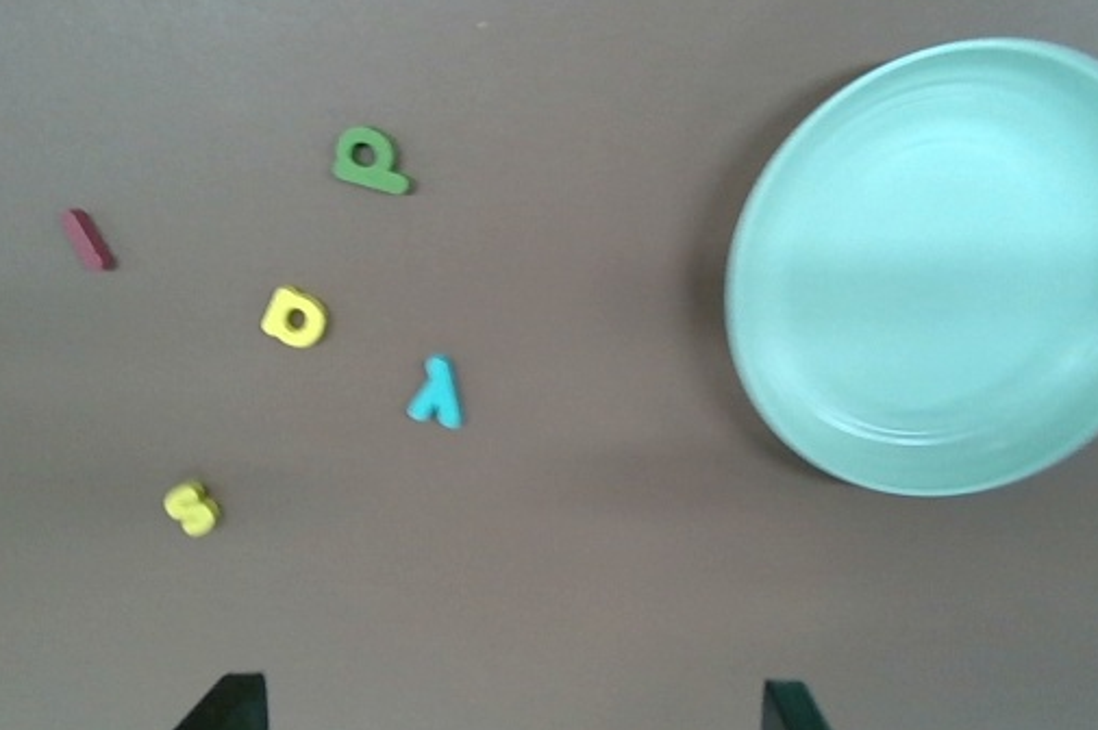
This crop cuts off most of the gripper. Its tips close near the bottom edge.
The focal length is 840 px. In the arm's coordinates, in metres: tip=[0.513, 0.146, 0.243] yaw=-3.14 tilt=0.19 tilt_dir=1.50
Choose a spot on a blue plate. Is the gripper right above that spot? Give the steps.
Blue plate: pixel (966, 248)
Spot straight below the gripper: (556, 363)
Offset right in the picture ~ 0.186 m
Offset up in the picture ~ 0.055 m
Picture right, in the arm's axes = (cos(yaw), sin(yaw)) = (cos(-3.14), sin(-3.14)) = (-1.000, -0.002)
Picture up, in the arm's axes = (-sin(yaw), cos(yaw)) = (0.002, -1.000)
Move = offset right * picture right + offset up * picture up = 0.186 * (-1.000, -0.002) + 0.055 * (0.002, -1.000) = (-0.186, -0.055) m
Target = tip + move = (0.513, 0.146) + (-0.186, -0.055) = (0.327, 0.091) m
Length of the move = sqrt((-0.186)**2 + (-0.055)**2) = 0.194 m
Lined up (within 0.02 m)? 0.194 >= 0.02, so no
